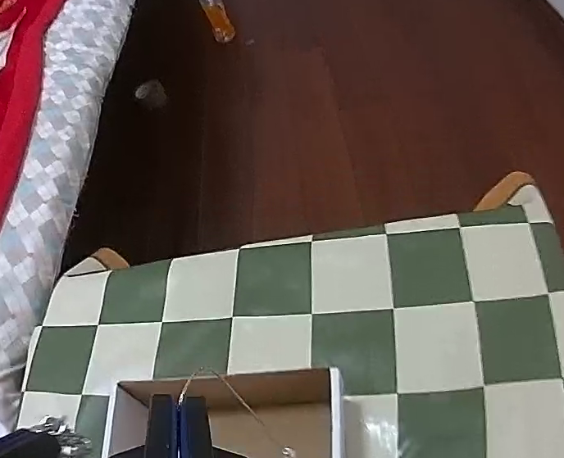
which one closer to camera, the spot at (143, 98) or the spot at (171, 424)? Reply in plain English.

the spot at (171, 424)

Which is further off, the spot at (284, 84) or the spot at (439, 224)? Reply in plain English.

The spot at (284, 84) is the more distant one.

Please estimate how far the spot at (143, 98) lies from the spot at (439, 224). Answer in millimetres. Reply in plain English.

About 1185 mm apart.

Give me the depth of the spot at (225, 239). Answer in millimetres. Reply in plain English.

Around 1116 mm.

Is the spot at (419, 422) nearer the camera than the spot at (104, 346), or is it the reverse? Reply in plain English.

The closer one is the spot at (419, 422).

